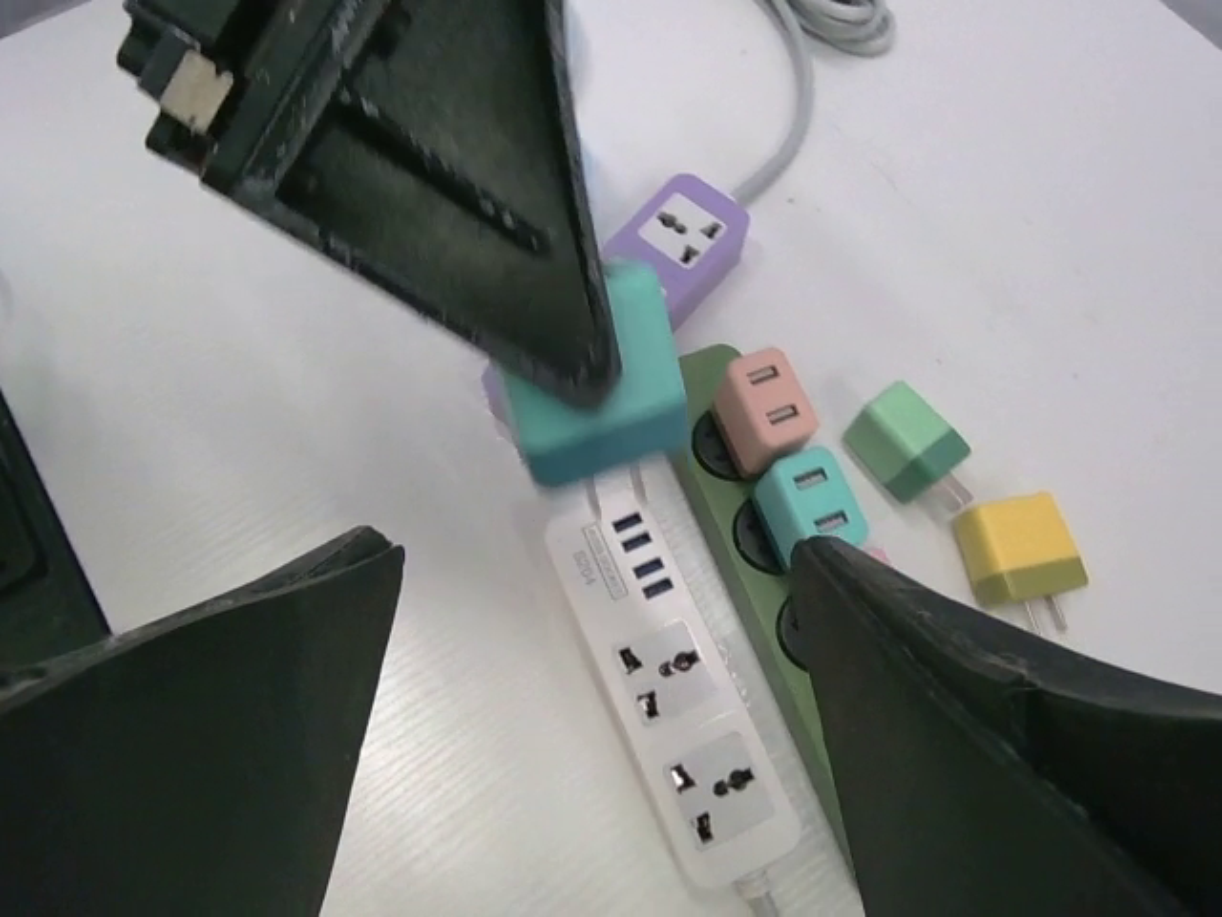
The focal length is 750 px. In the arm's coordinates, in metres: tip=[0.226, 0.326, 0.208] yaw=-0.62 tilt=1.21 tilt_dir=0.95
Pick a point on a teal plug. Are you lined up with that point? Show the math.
Teal plug: at (804, 495)
Where the gripper would land if lowered vertically: (599, 637)
Error right in the picture ≈ 0.076 m
Error up in the picture ≈ 0.047 m
Picture right, in the arm's axes = (cos(yaw), sin(yaw)) = (cos(-0.62), sin(-0.62)) = (0.814, -0.581)
Picture up, in the arm's axes = (-sin(yaw), cos(yaw)) = (0.581, 0.814)
Move = error right × picture right + error up × picture up = 0.076 × (0.814, -0.581) + 0.047 × (0.581, 0.814) = (0.089, -0.006) m
New position = tip + move = (0.226, 0.326) + (0.089, -0.006) = (0.315, 0.320) m
Distance to move = √(0.089² + (-0.006)²) = 0.089 m
Lined up (within 0.02 m)? 0.089 ≥ 0.02, so no
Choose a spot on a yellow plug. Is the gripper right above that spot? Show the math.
Yellow plug: at (1016, 543)
Where the gripper would land if lowered vertically: (599, 637)
Error right in the picture ≈ 0.182 m
Error up in the picture ≈ 0.041 m
Picture right, in the arm's axes = (cos(yaw), sin(yaw)) = (cos(-0.62), sin(-0.62)) = (0.814, -0.581)
Picture up, in the arm's axes = (-sin(yaw), cos(yaw)) = (0.581, 0.814)
Move = error right × picture right + error up × picture up = 0.182 × (0.814, -0.581) + 0.041 × (0.581, 0.814) = (0.172, -0.072) m
New position = tip + move = (0.226, 0.326) + (0.172, -0.072) = (0.398, 0.254) m
Distance to move = √(0.172² + (-0.072)²) = 0.186 m
Lined up (within 0.02 m)? 0.186 ≥ 0.02, so no
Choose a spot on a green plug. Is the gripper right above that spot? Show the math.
Green plug: at (905, 444)
Where the gripper would land if lowered vertically: (599, 637)
Error right in the picture ≈ 0.133 m
Error up in the picture ≈ 0.081 m
Picture right, in the arm's axes = (cos(yaw), sin(yaw)) = (cos(-0.62), sin(-0.62)) = (0.814, -0.581)
Picture up, in the arm's axes = (-sin(yaw), cos(yaw)) = (0.581, 0.814)
Move = error right × picture right + error up × picture up = 0.133 × (0.814, -0.581) + 0.081 × (0.581, 0.814) = (0.155, -0.011) m
New position = tip + move = (0.226, 0.326) + (0.155, -0.011) = (0.381, 0.315) m
Distance to move = √(0.155² + (-0.011)²) = 0.155 m
Lined up (within 0.02 m)? 0.155 ≥ 0.02, so no
